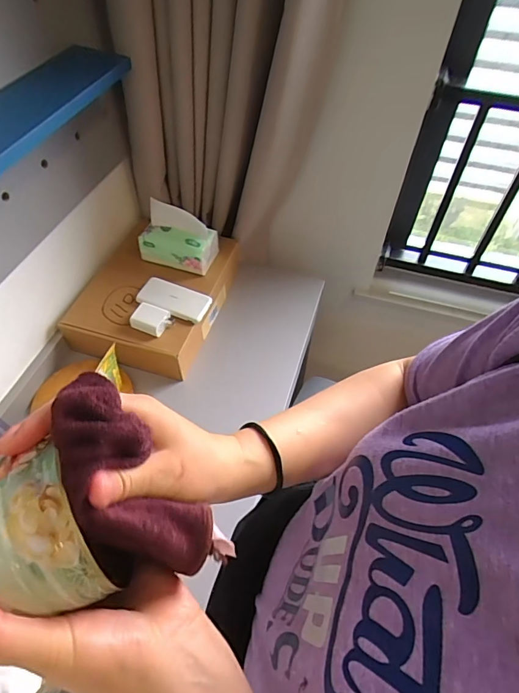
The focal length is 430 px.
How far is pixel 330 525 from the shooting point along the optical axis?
0.308m

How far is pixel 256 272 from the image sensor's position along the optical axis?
109.0 cm

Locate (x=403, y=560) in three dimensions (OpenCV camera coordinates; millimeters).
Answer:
(78, 116, 234)

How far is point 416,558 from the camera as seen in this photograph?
0.751 ft

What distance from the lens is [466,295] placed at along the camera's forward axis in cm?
115.0

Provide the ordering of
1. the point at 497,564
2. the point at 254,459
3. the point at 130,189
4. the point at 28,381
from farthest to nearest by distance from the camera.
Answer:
the point at 130,189
the point at 28,381
the point at 254,459
the point at 497,564

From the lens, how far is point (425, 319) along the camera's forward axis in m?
1.227

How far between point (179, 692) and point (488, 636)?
0.156 m

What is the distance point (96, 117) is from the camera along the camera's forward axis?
80.8 cm

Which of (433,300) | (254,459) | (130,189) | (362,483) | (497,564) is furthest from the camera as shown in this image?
(433,300)

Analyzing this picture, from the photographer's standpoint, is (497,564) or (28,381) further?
(28,381)

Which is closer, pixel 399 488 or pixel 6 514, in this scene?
pixel 6 514

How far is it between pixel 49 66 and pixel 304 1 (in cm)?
37.6

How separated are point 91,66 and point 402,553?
0.752m

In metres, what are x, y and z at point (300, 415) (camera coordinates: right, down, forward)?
(0.035, 0.058, 0.367)

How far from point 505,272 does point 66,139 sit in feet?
3.414

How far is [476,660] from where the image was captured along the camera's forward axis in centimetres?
18.3

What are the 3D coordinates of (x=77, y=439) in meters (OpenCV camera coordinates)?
(-0.091, 0.046, 0.216)

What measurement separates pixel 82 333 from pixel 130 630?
701 mm

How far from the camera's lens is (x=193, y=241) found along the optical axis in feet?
2.942

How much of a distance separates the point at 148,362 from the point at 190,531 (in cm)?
63.7

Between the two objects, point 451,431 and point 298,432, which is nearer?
point 451,431

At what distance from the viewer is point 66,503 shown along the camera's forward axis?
213 mm
